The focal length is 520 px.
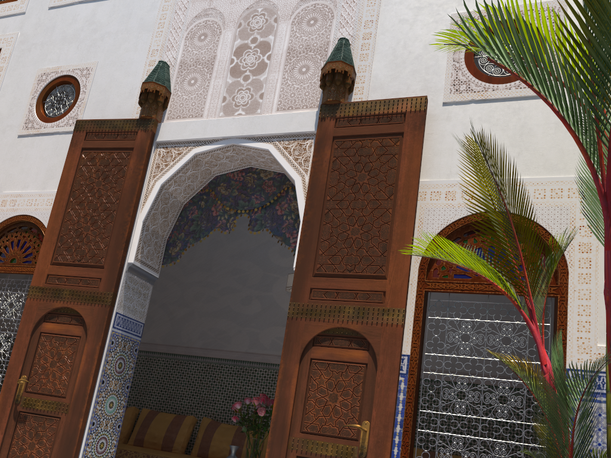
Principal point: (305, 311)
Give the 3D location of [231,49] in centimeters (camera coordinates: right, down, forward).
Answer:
(-46, -164, 327)

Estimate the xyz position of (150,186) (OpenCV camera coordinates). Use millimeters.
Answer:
(-940, -757, 3174)

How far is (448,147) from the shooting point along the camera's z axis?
2627mm

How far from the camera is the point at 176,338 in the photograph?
5.56m

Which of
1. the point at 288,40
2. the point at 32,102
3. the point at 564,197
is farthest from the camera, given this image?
the point at 32,102

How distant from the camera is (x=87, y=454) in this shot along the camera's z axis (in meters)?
2.85

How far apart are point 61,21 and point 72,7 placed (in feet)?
0.45

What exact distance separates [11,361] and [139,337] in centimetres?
72

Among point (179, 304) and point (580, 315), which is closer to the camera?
point (580, 315)

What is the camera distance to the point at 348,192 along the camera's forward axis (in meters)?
2.67

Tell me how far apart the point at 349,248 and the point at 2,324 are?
5508mm

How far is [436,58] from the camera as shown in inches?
110

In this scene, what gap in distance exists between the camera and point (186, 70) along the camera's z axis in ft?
11.0

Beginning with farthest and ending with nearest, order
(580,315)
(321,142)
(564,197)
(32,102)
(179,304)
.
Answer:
(179,304) > (32,102) > (321,142) > (564,197) > (580,315)

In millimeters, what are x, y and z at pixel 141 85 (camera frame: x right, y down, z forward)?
(-1082, -1488, 3439)

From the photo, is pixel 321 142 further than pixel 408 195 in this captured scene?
Yes

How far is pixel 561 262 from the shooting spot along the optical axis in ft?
7.56

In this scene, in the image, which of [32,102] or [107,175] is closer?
[107,175]

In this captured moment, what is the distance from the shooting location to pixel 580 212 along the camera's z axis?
2332mm

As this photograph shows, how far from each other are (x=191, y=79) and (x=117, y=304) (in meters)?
1.50

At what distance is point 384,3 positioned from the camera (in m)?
2.99

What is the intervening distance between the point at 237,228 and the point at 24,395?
3183 millimetres

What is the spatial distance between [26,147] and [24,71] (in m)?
0.69
